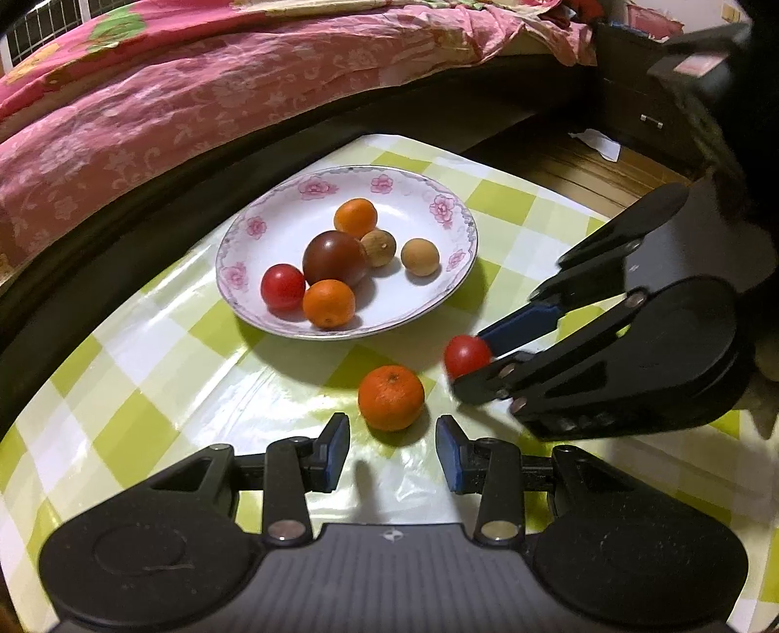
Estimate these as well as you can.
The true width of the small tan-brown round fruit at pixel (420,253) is 2.4 centimetres.
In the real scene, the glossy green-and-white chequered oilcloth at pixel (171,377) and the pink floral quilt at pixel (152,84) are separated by 23.7 centimetres, point to point.
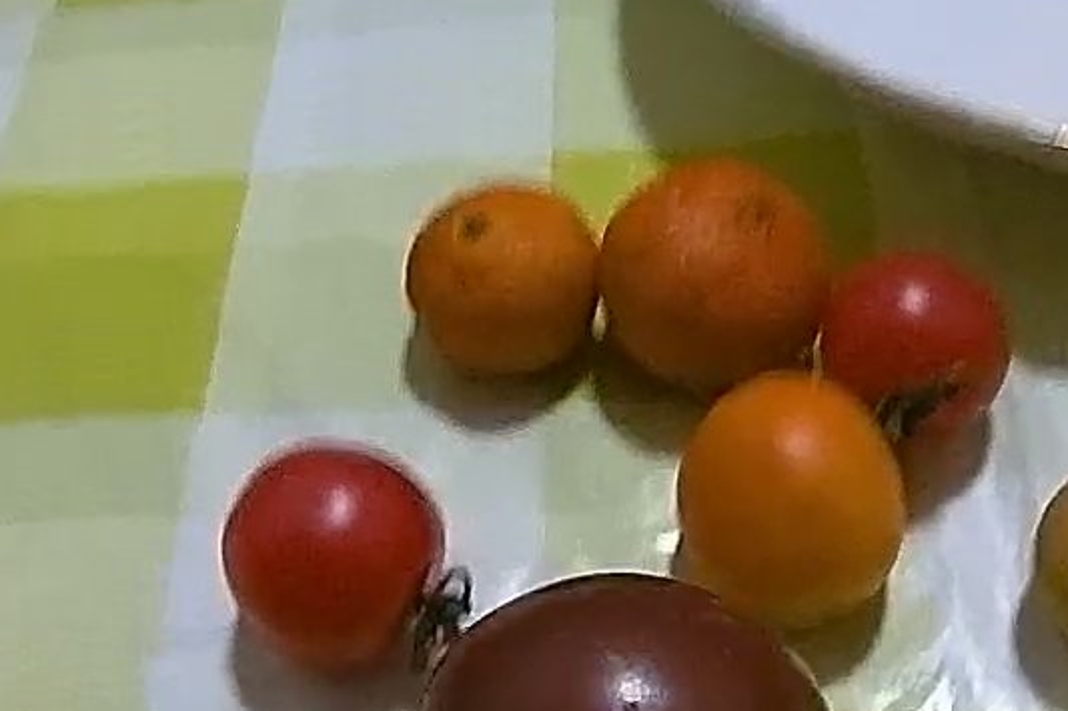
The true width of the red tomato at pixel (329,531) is 2.7 centimetres.
